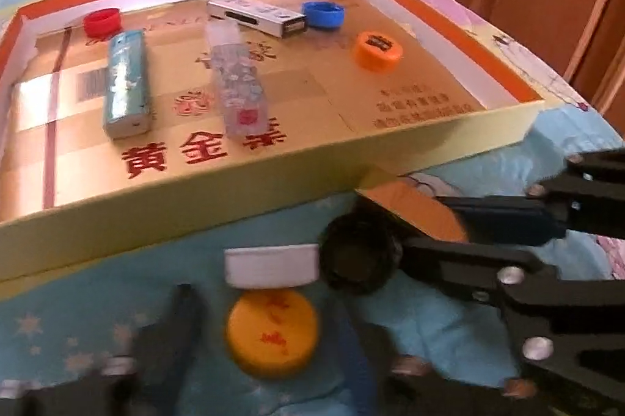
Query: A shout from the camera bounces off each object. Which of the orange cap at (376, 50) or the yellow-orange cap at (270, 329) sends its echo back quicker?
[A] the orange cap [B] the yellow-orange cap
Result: B
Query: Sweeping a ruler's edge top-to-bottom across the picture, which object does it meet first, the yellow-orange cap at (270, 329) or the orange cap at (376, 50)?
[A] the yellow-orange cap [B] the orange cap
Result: B
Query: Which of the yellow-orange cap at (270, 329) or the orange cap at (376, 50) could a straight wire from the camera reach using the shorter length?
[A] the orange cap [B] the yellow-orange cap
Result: B
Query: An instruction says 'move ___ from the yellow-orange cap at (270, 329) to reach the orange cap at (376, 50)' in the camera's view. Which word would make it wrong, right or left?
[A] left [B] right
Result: A
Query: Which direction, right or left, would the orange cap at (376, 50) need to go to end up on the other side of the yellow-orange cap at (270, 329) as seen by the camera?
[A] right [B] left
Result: B
